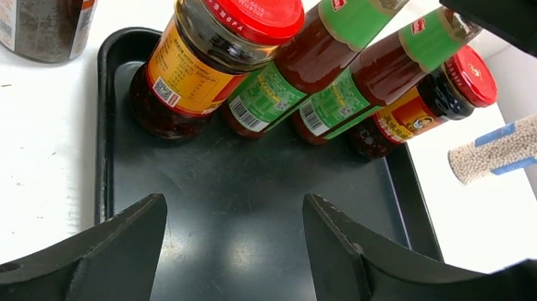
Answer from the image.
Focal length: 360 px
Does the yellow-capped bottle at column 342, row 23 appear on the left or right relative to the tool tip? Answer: It's right for the yellow-capped bottle at column 342, row 23.
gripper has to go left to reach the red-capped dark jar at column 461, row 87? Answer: no
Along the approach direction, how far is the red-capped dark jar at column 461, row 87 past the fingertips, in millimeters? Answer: 157 mm along the approach axis.
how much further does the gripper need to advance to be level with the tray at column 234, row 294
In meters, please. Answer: It's 0.009 m.
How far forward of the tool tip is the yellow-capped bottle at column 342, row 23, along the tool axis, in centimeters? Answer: About 11.9 cm.
